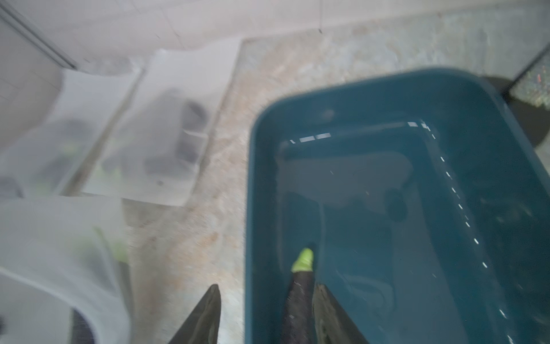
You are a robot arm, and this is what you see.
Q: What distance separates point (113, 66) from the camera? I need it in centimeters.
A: The depth is 52.2 centimeters.
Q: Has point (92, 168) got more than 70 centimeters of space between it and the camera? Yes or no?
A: no
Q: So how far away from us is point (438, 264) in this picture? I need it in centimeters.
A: I'd say 20.3 centimeters.
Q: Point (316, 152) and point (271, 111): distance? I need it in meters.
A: My estimate is 0.090 meters.
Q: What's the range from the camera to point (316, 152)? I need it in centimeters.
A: That's 28.5 centimeters.
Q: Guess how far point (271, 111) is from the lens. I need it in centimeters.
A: 24.6 centimeters or so.
